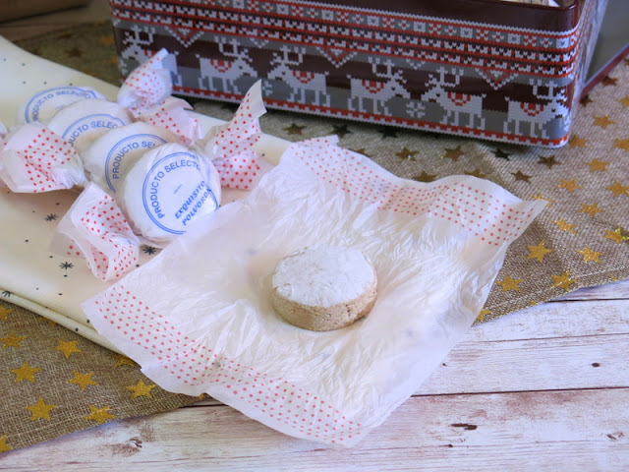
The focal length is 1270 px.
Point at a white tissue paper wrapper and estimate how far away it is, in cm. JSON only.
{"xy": [282, 360], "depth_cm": 54.8}
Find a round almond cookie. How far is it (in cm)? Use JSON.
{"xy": [323, 287], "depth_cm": 55.6}
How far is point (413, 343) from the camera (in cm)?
54.9
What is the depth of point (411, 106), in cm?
68.2
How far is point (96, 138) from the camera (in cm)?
63.3
